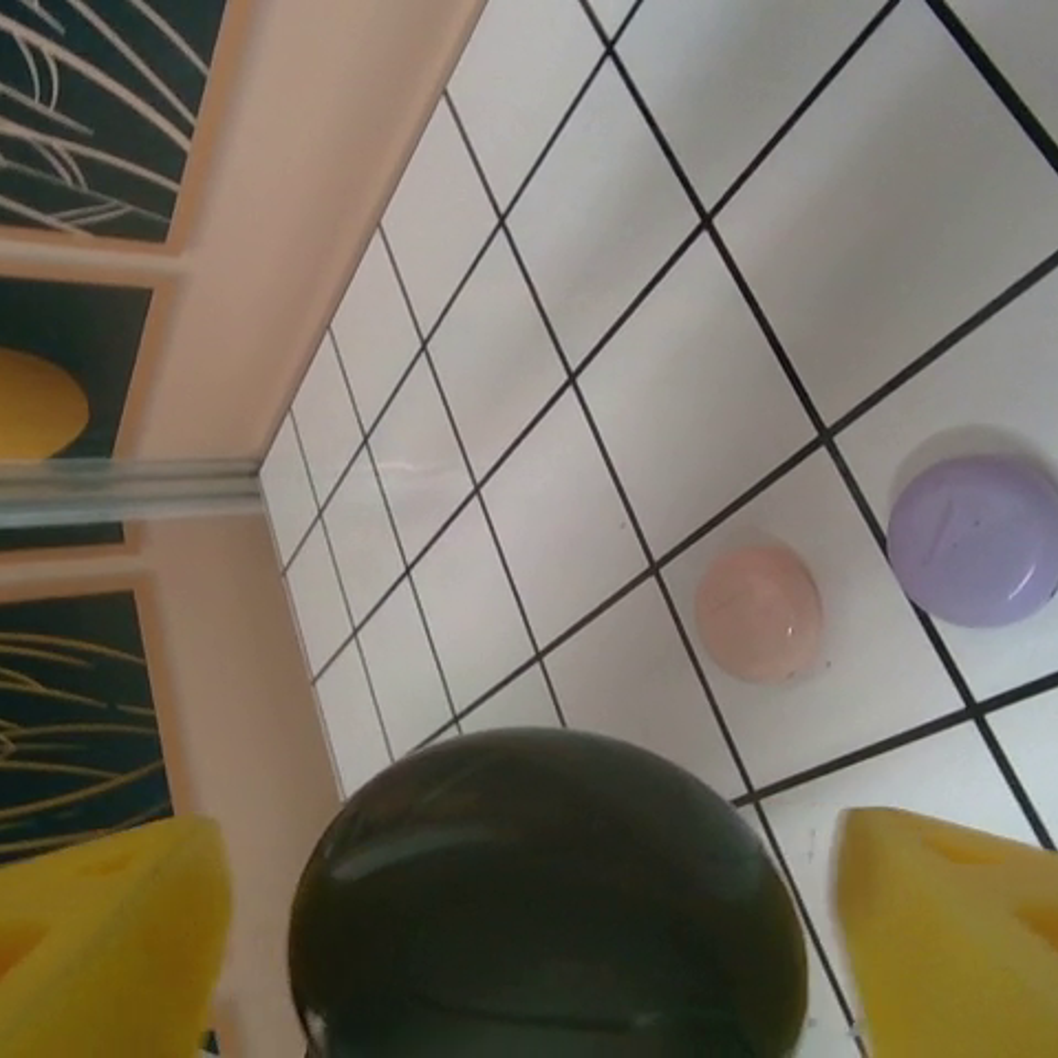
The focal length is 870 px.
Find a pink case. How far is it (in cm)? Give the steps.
Pixel: (759, 611)
Opposite edges: (760, 547), (760, 679)
Size in the image = 679 - 547 = 132 px
Physical size ~ 4.7 cm
Depth = focal length * physical size / size in the image = 870 * 4.7 / 132 = 31.0 cm
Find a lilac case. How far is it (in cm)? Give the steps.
Pixel: (979, 543)
Opposite edges: (981, 452), (981, 627)
Size in the image = 627 - 452 = 175 px
Physical size ~ 4.9 cm
Depth = focal length * physical size / size in the image = 870 * 4.9 / 175 = 24.4 cm
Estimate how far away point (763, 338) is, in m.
0.317
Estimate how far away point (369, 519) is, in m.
0.598
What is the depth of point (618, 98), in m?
0.369
